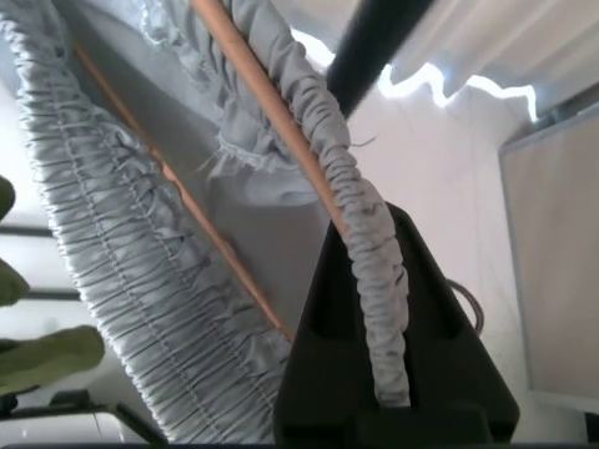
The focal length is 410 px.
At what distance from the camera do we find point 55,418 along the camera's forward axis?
2.650 ft

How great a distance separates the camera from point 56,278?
3.243 feet

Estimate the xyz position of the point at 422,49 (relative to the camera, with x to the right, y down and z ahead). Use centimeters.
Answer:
(35.4, -50.6, 112.8)

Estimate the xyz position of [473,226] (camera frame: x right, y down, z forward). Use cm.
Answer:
(57.3, 0.6, 128.0)

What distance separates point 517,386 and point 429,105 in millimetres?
953

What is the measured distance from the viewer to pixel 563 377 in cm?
109.2

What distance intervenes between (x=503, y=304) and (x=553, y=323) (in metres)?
0.150

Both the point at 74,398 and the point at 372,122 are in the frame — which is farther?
the point at 372,122

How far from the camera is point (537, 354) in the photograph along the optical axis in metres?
1.180

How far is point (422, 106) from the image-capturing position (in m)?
1.319

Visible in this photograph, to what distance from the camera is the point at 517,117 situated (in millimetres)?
1405

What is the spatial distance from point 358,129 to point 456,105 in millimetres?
376

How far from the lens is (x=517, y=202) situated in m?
1.295

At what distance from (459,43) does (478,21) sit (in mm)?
93

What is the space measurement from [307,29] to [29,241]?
34.86 inches

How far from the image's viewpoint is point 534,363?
1.185m

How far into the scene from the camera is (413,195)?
1247 mm

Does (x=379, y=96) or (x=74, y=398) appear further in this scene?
(x=379, y=96)

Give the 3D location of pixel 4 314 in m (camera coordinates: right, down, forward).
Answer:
(-0.666, 0.205, 0.961)

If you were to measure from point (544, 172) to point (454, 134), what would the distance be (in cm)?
31.4
